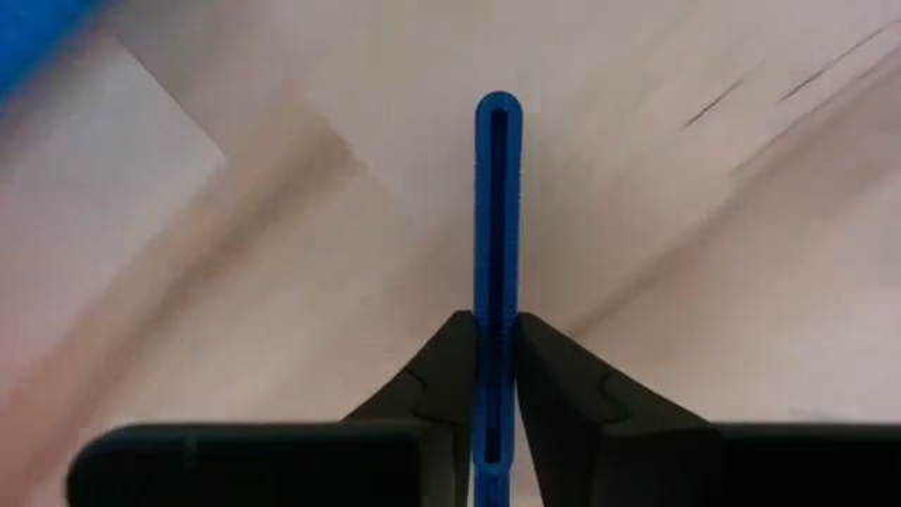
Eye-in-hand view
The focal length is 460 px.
Up/down (gripper camera) from the gripper's centerline to the slim blue stick located at (496, 199):
up
camera range to the slim blue stick located at (496, 199):
0.099 metres
left/right shift for the slim blue stick located at (496, 199):
0.001 metres to the left
